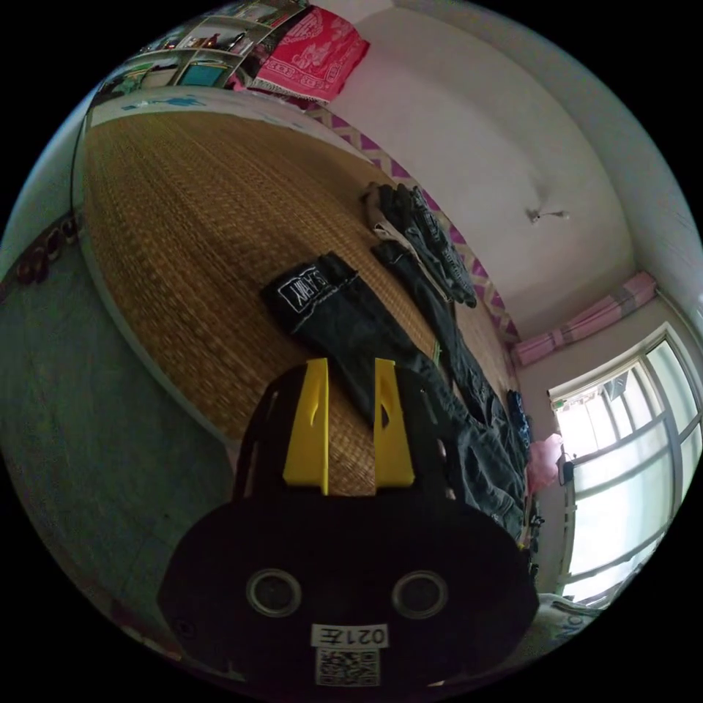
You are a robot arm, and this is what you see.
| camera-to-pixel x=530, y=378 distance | 1.5 meters |
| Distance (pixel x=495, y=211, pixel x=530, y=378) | 1.5 meters |
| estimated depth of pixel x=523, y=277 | 1.4 meters |
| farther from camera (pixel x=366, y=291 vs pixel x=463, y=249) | Pixel x=463, y=249 |
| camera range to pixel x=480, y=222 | 1.3 meters |
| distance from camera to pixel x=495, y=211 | 1.2 meters |
